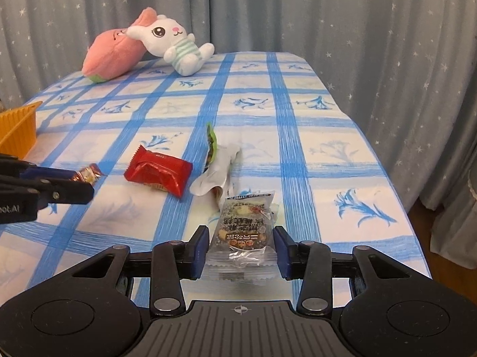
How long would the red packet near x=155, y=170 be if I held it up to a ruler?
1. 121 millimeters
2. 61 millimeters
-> 2.
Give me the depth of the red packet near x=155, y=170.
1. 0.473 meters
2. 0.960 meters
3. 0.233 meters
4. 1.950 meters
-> 3.
